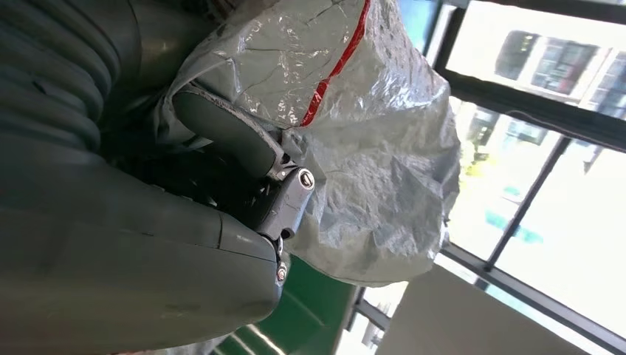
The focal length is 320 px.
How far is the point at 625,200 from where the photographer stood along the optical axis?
1666 millimetres
